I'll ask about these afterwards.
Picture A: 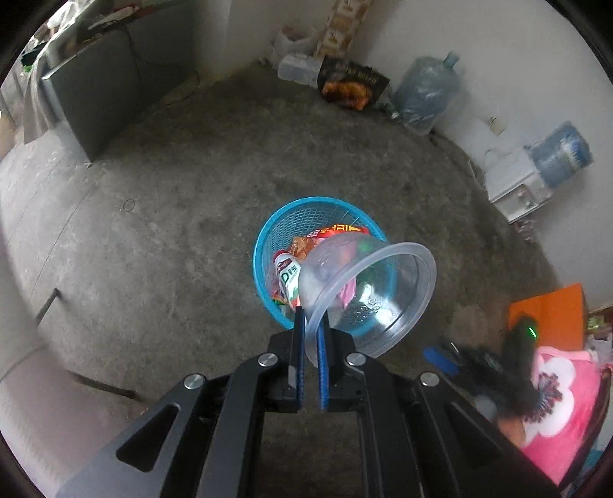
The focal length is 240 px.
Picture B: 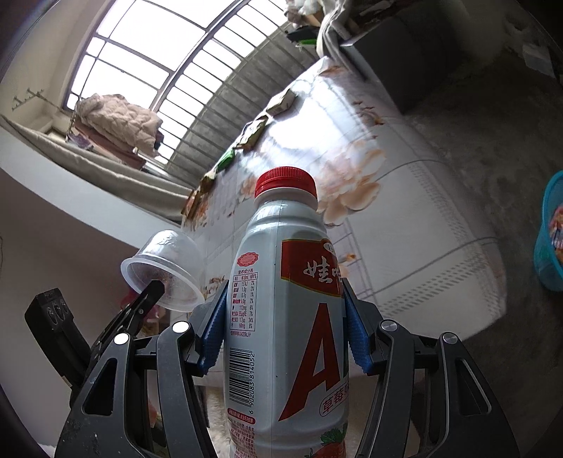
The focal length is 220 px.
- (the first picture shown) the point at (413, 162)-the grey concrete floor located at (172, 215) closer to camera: grey concrete floor located at (172, 215)
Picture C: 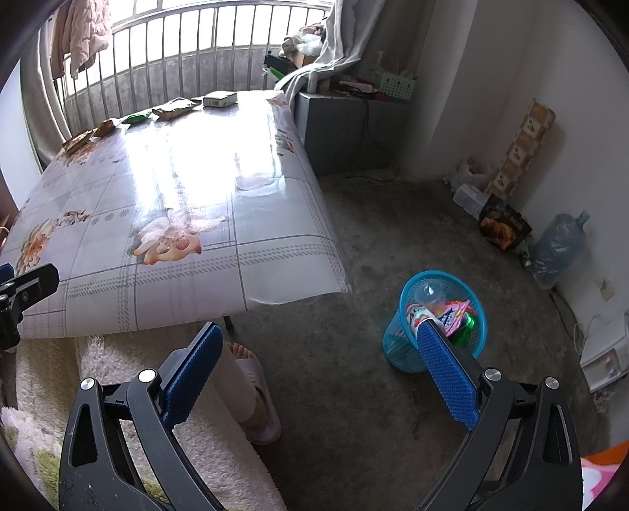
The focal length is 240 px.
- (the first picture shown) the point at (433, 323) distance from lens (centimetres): 65
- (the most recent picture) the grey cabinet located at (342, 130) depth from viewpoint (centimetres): 94
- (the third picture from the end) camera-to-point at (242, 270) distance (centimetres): 54
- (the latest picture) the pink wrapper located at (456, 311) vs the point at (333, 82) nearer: pink wrapper located at (456, 311)
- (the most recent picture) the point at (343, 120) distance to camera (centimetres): 90
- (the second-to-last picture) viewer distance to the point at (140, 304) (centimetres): 16
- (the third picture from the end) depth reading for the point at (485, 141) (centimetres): 97
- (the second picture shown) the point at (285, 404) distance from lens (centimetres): 6
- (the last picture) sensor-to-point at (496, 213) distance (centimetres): 94
